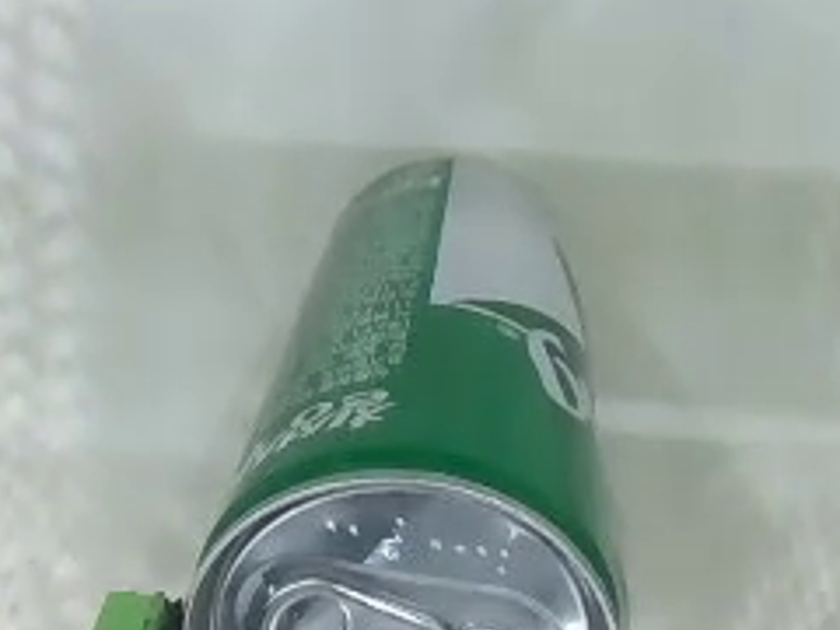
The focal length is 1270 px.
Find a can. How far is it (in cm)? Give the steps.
Location: (407, 586)
Edges: (236, 490), (600, 490)
Size in the image = 600 - 236 = 364 px
Actual size ≈ 4.4 cm
Depth = focal length × actual size / size in the image = 1270 × 4.4 / 364 = 15.4 cm
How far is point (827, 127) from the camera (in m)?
0.25
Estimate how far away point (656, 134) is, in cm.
25.4
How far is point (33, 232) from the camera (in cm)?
26.9
